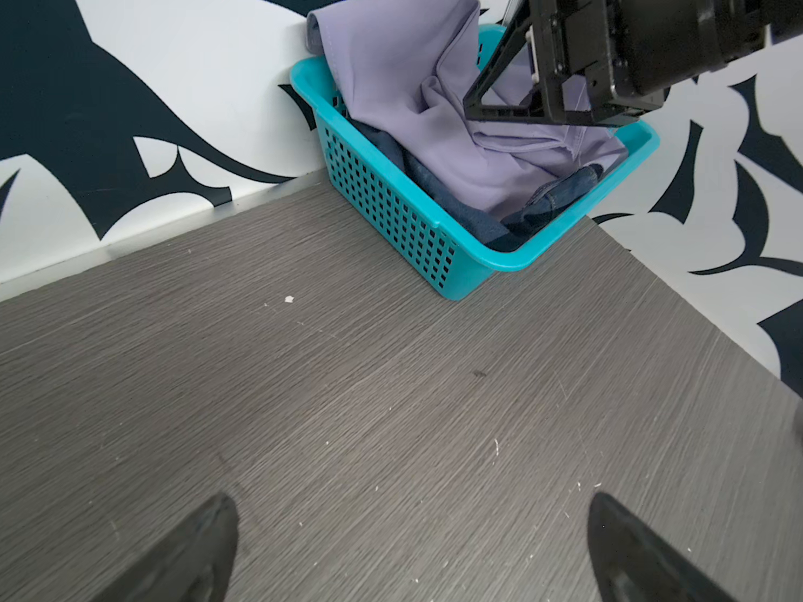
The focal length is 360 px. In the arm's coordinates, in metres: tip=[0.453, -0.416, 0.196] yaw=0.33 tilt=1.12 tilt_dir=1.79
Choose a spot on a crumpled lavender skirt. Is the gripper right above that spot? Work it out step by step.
Crumpled lavender skirt: at (414, 84)
Going straight down, the gripper lands at: (342, 568)
Gap right in the image ≈ 0.028 m
Gap up in the image ≈ 0.407 m
Image right, in the arm's axes = (cos(yaw), sin(yaw)) = (cos(0.33), sin(0.33)) = (0.946, 0.324)
Image up, in the arm's axes = (-sin(yaw), cos(yaw)) = (-0.324, 0.946)
Move = gap right * image right + gap up * image up = 0.028 * (0.946, 0.324) + 0.407 * (-0.324, 0.946) = (-0.105, 0.394) m
New position = tip + move = (0.453, -0.416) + (-0.105, 0.394) = (0.348, -0.022) m
Distance to move = sqrt((-0.105)^2 + 0.394^2) = 0.408 m
Lined up (within 0.02 m)? 0.408 >= 0.02, so no
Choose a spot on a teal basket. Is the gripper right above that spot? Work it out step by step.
Teal basket: at (380, 201)
Going straight down, the gripper lands at: (342, 568)
Gap right in the image ≈ 0.003 m
Gap up in the image ≈ 0.259 m
Image right, in the arm's axes = (cos(yaw), sin(yaw)) = (cos(0.33), sin(0.33)) = (0.946, 0.324)
Image up, in the arm's axes = (-sin(yaw), cos(yaw)) = (-0.324, 0.946)
Move = gap right * image right + gap up * image up = 0.003 * (0.946, 0.324) + 0.259 * (-0.324, 0.946) = (-0.081, 0.246) m
New position = tip + move = (0.453, -0.416) + (-0.081, 0.246) = (0.372, -0.170) m
Distance to move = sqrt((-0.081)^2 + 0.246^2) = 0.259 m
Lined up (within 0.02 m)? 0.259 >= 0.02, so no
